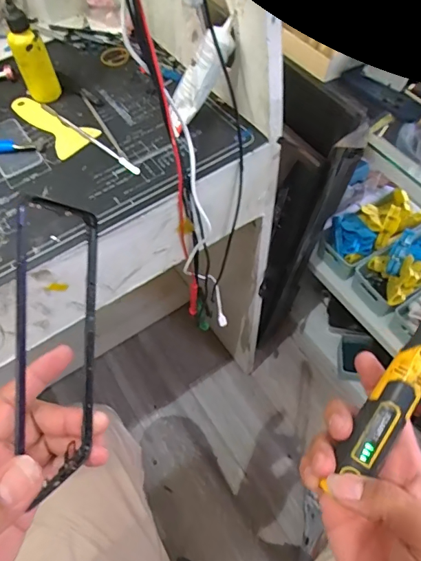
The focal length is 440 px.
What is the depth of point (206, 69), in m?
0.440
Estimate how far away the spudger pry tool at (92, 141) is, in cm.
49.2
